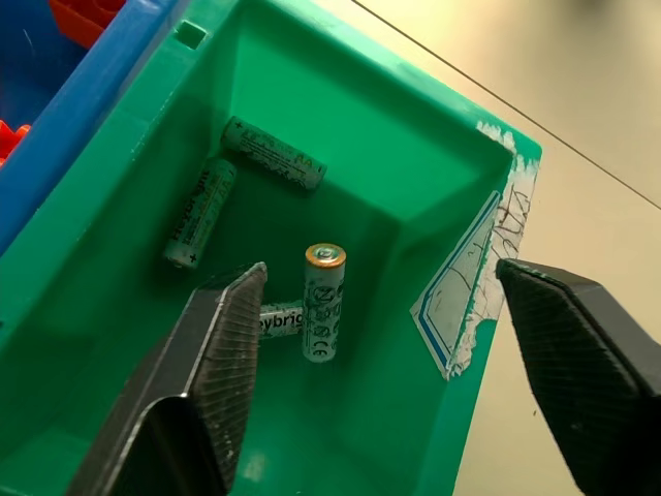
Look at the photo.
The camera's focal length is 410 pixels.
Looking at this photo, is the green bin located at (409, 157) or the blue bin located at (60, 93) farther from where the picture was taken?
The green bin.
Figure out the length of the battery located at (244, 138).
5.0 centimeters.
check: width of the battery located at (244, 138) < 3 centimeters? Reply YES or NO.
YES.
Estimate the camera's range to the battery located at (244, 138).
18.8 centimeters.
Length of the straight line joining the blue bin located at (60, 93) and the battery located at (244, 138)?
8.6 centimeters.
